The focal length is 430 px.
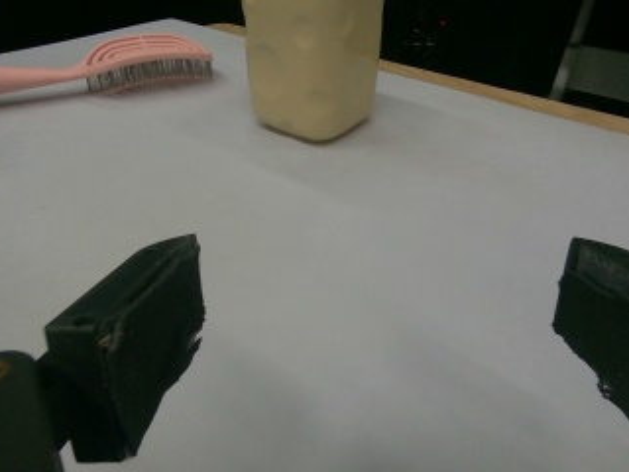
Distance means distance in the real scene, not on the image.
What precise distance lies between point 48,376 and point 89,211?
8.84 inches

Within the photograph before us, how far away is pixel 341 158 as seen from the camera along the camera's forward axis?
31.4 cm

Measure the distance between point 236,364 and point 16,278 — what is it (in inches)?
5.05

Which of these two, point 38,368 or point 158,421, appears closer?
point 38,368

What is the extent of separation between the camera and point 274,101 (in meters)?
0.324

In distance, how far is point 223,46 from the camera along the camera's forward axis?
1.751ft

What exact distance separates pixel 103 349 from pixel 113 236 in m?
0.201

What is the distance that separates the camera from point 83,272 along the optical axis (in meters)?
0.223

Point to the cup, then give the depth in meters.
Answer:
[313, 63], 0.287 meters

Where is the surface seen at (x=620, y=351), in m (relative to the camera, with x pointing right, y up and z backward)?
(0.054, -0.020, -0.072)

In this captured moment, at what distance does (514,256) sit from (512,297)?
3.2 cm

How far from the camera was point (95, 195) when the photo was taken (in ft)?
0.908

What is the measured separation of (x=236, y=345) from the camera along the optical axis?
187 millimetres

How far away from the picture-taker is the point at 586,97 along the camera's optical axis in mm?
1454

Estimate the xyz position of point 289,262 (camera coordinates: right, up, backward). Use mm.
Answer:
(-13, -14, -227)

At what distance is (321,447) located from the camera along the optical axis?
0.152 m

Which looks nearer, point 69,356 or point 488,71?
point 69,356

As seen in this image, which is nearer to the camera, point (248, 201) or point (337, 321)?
point (337, 321)
